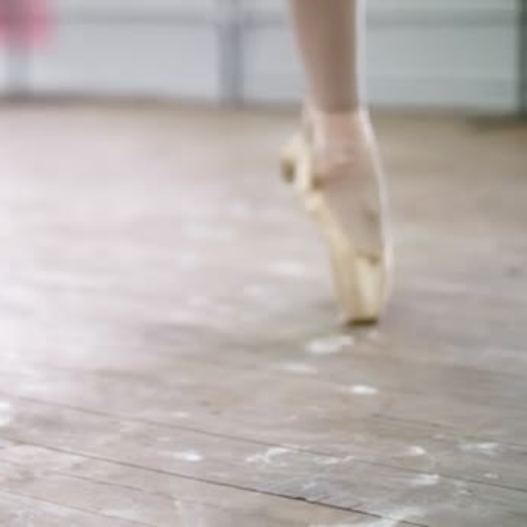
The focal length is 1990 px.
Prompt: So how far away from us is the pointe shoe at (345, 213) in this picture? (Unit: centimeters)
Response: 206 centimetres

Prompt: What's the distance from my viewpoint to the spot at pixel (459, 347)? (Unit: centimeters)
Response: 200 centimetres

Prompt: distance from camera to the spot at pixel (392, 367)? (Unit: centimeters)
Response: 193 centimetres

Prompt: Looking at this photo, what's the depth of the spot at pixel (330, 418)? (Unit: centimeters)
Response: 178 centimetres

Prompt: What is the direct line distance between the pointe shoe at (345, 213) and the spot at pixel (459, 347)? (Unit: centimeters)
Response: 18 centimetres

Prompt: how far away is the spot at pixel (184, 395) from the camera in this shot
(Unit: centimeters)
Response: 186 centimetres

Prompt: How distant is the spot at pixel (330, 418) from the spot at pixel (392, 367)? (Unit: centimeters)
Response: 17 centimetres

